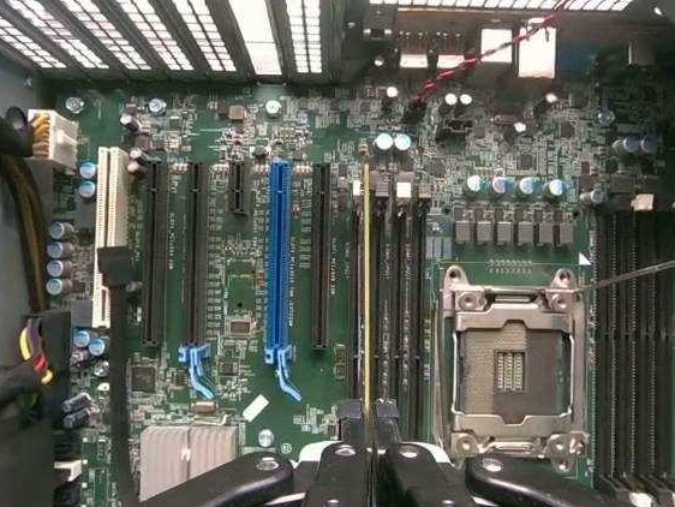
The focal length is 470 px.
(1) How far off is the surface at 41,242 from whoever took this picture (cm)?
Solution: About 22.6 centimetres.
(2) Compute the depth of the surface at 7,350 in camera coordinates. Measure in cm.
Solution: About 21.5 centimetres.
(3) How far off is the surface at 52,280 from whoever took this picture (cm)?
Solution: About 22.6 centimetres.
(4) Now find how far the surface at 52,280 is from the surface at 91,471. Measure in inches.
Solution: About 3.8 inches.
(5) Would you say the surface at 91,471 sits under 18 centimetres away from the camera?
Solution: No.
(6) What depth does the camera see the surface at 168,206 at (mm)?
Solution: About 237 millimetres.
